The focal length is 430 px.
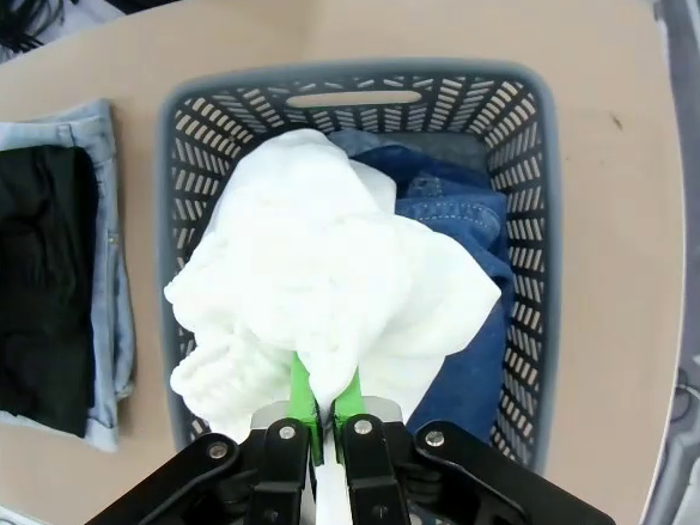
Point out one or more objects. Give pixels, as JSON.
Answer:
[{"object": "dark blue jeans", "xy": [484, 310]}]

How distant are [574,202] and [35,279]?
0.476 metres

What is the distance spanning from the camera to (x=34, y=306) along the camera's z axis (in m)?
0.321

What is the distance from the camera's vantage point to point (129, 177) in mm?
360

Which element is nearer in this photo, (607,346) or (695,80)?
(607,346)

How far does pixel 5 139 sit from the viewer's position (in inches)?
12.13

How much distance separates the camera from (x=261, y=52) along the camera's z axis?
1.123 ft

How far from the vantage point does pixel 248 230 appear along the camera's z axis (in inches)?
6.16

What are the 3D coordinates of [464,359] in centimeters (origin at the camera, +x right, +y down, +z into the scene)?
(6.9, 5.8, 25.0)

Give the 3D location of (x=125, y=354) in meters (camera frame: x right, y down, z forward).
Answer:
(-0.206, 0.084, 0.356)

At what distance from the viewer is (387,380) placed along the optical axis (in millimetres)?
149

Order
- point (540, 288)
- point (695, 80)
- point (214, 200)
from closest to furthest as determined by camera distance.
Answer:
point (540, 288) → point (214, 200) → point (695, 80)

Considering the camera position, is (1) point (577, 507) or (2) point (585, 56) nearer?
(1) point (577, 507)

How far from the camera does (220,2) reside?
0.342m

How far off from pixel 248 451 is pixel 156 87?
36.2 cm

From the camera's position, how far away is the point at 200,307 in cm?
16.6

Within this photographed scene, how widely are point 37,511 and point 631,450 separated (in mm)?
721

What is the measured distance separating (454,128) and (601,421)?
0.969 ft
